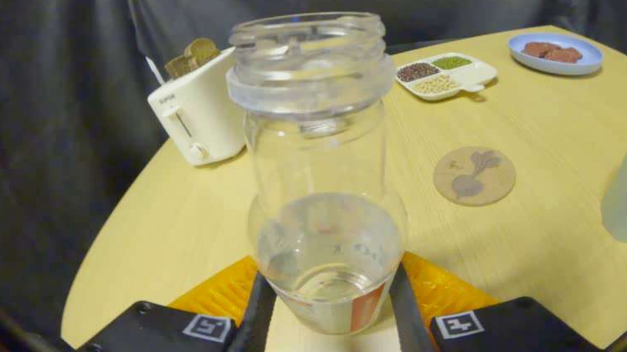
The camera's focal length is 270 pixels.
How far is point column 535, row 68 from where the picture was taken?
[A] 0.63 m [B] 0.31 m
B
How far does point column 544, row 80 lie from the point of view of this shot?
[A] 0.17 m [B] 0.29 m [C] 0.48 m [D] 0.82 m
B
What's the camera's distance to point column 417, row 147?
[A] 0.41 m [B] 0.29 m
B
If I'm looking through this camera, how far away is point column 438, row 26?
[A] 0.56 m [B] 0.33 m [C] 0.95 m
A
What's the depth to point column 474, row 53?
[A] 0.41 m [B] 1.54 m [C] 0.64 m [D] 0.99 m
A
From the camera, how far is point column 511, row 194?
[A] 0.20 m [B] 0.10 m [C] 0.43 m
A
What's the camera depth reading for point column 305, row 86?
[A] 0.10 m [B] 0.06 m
B
